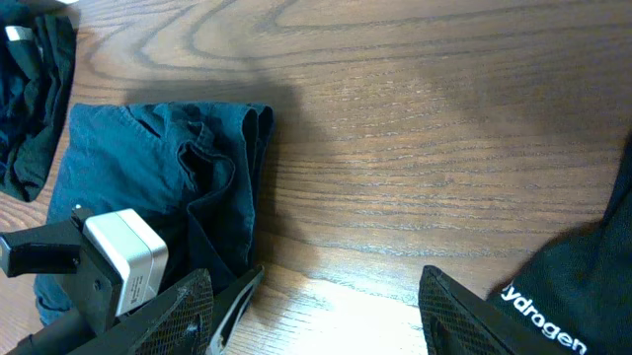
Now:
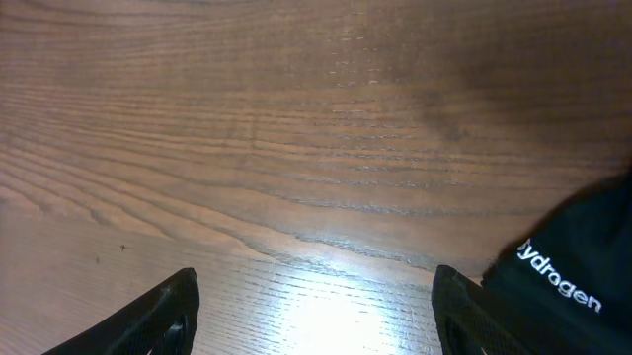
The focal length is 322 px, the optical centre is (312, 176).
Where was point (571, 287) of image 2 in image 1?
[555, 329]
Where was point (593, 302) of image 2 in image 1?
[578, 345]
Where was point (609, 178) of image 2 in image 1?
[586, 223]
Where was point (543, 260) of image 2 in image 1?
[526, 302]
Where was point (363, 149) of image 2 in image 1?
[361, 195]
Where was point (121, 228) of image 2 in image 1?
hidden
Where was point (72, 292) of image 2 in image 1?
hidden
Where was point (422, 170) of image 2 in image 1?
[413, 213]
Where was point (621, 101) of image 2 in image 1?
[590, 150]
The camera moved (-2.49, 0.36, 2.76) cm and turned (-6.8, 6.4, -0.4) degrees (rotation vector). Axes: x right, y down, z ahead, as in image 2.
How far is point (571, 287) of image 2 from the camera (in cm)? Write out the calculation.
In image 1: (555, 329)
Lens distortion: small
Without the rotation = (555, 329) rotated by (6.8, -6.4, 0.4) degrees = (493, 277)
Disparity in x = 493 − 571 = -78 px
Pixels from centre = 493 − 312 = 181 px
Depth = (focal length × move right − pixels from centre × move ahead) ÷ disparity = (322 × (-2.49) − 181 × 2.76) ÷ (-78) = (-801.78 − 499.56) ÷ (-78) = -1301.34 ÷ (-78) = 16.7 cm
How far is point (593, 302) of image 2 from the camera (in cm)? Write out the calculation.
In image 1: (578, 345)
Lens distortion: small
Without the rotation = (578, 345) rotated by (6.8, -6.4, 0.4) degrees = (510, 290)
Disparity in x = 510 − 593 = -83 px
Pixels from centre = 510 − 312 = 198 px
Depth = (focal length × move right − pixels from centre × move ahead) ÷ disparity = (322 × (-2.49) − 198 × 2.76) ÷ (-83) = (-801.78 − 546.48) ÷ (-83) = -1348.26 ÷ (-83) = 16.2 cm
